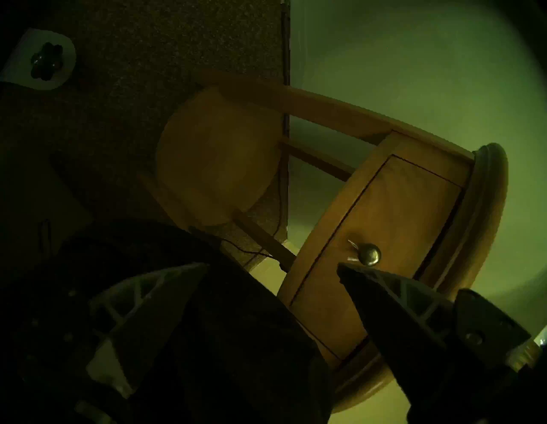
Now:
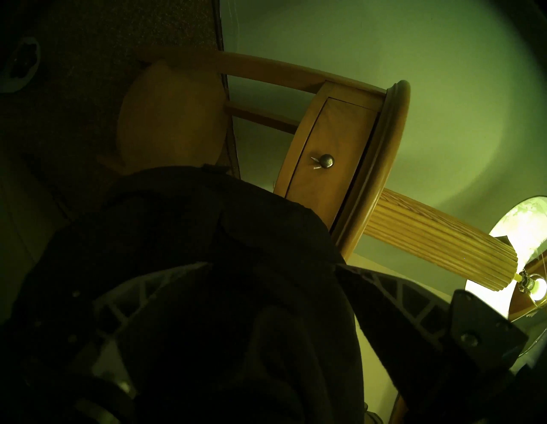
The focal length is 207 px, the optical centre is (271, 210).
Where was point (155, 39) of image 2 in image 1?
[216, 62]
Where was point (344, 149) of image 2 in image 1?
[402, 239]
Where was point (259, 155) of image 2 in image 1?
[310, 195]
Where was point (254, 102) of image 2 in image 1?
[313, 141]
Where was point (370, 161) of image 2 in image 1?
[438, 270]
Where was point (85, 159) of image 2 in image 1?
[126, 171]
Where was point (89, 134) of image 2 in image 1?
[134, 148]
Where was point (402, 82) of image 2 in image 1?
[495, 148]
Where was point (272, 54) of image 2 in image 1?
[338, 92]
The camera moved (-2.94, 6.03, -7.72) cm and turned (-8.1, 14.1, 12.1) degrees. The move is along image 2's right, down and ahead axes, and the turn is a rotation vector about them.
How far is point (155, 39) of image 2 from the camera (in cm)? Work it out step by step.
Match in image 1: (216, 62)
Lens distortion: too large to triangulate
Depth by eye ~ 46.9 cm
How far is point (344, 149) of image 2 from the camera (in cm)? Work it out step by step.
Match in image 1: (402, 239)
Lens distortion: too large to triangulate
Depth by eye ~ 26.8 cm
